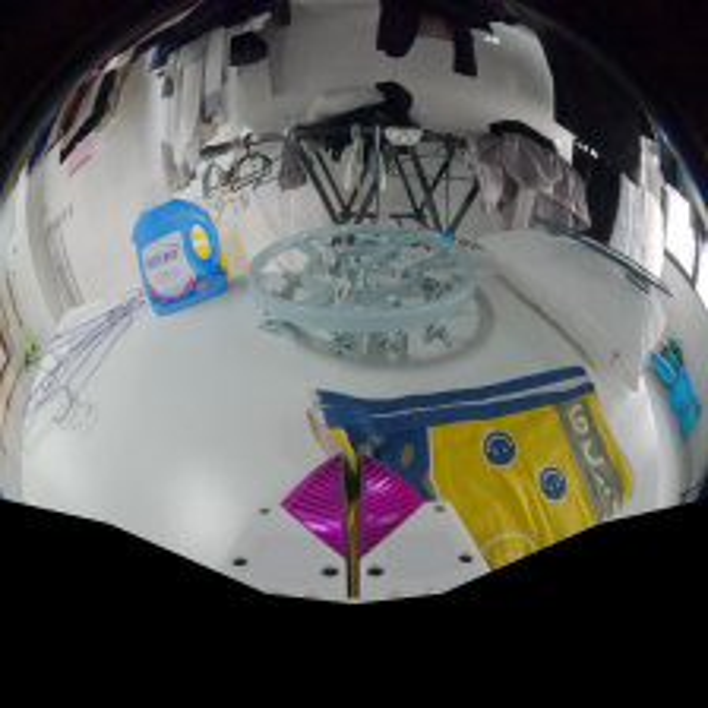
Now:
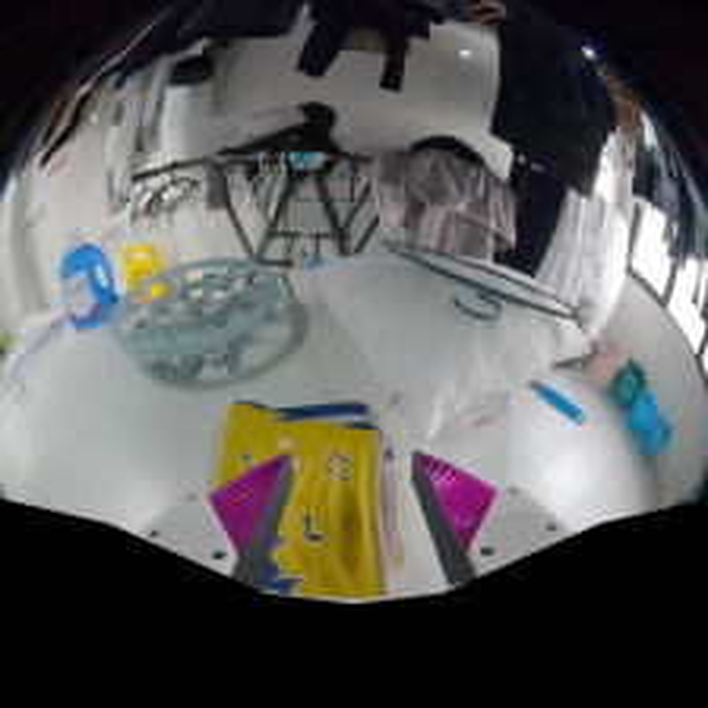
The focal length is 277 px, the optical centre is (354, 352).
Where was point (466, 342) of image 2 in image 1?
[643, 310]
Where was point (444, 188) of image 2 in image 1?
[533, 170]
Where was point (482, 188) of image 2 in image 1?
[560, 172]
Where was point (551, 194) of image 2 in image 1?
[610, 180]
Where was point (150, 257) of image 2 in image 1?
hidden
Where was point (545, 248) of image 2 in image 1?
[610, 229]
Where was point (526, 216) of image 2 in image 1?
[593, 199]
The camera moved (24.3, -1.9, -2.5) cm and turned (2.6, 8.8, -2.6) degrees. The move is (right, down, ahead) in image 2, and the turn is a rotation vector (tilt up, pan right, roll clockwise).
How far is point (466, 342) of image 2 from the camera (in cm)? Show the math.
In image 1: (643, 310)
Lens distortion: too large to triangulate
Estimated depth: about 28.7 cm
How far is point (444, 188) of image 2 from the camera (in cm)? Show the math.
In image 1: (533, 170)
Lens distortion: too large to triangulate
Estimated depth: about 78.0 cm
